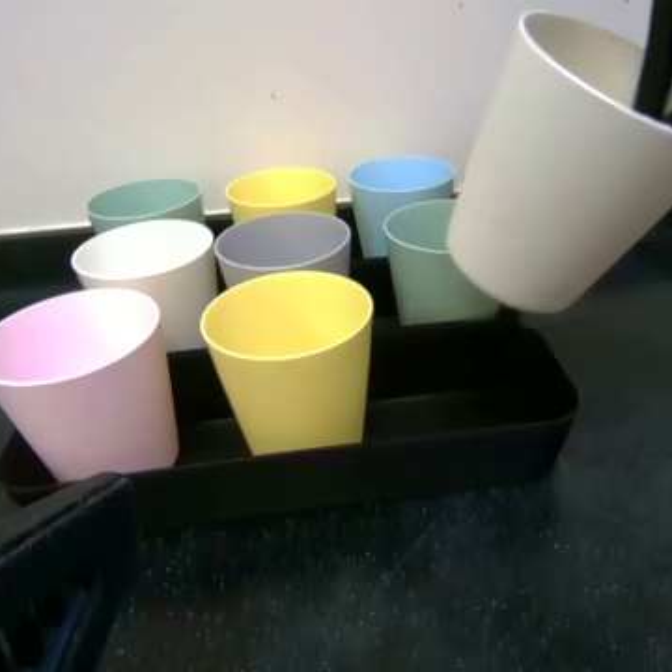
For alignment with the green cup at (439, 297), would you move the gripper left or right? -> Right!
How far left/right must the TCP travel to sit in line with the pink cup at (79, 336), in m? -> 0.161 meters left to line up with the pink cup at (79, 336).
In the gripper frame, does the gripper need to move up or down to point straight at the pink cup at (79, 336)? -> To aim directly at the pink cup at (79, 336), the end effector must shift, in its own frame, down.
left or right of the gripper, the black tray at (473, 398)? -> Right, that's it.
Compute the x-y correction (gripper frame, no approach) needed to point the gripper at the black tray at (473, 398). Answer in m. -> The sideways and vertical offset from the gripper's axis to the black tray at (473, 398) is 0.031 meters right and 0.109 meters down.
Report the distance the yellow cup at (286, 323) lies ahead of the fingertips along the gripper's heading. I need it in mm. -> 199 millimeters ahead.
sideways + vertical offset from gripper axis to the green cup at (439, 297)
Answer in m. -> The sideways and vertical offset from the gripper's axis to the green cup at (439, 297) is 0.011 meters right and 0.055 meters down.
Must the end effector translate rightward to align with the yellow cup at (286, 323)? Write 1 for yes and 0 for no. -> 0
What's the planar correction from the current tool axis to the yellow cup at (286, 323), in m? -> In the gripper's frame, pointing the fingers straight at the yellow cup at (286, 323) calls for a shift of 0.066 meters left and 0.054 meters down.
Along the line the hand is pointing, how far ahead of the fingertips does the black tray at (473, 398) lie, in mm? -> Still 221 millimeters.
